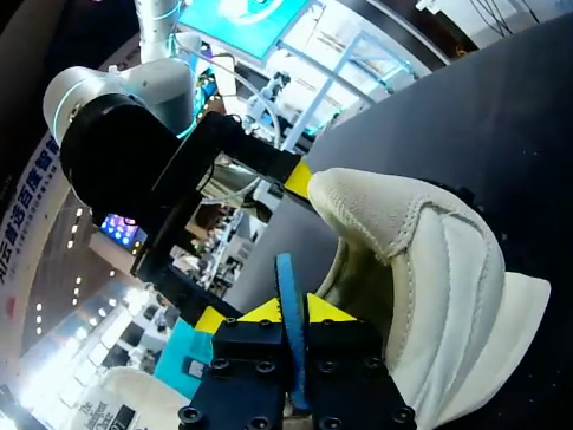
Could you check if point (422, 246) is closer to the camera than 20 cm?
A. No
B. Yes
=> B
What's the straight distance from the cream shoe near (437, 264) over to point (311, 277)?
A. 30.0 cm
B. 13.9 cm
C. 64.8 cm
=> A
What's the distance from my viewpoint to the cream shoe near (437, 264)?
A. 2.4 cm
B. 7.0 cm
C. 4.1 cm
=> B
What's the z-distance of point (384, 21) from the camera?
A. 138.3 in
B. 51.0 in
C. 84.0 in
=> B
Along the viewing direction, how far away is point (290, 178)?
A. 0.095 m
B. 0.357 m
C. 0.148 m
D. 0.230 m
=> C
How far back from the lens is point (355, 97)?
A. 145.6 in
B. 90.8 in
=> A
